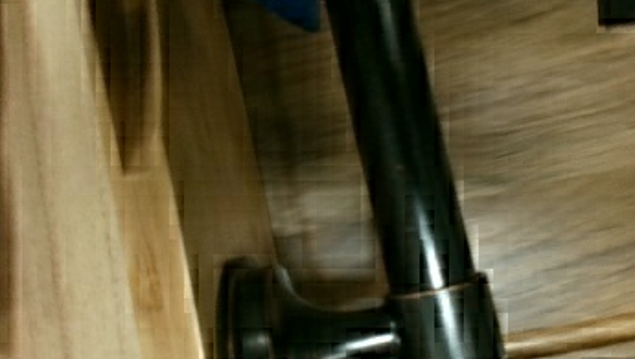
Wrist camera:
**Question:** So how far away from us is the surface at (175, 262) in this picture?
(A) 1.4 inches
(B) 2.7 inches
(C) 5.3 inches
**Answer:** C

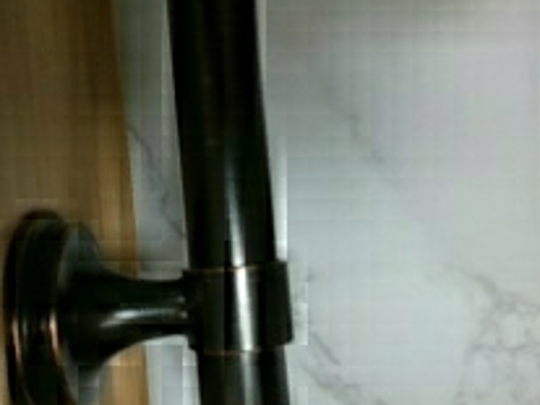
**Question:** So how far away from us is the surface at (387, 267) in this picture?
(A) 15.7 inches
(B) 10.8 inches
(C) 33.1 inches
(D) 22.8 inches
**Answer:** B

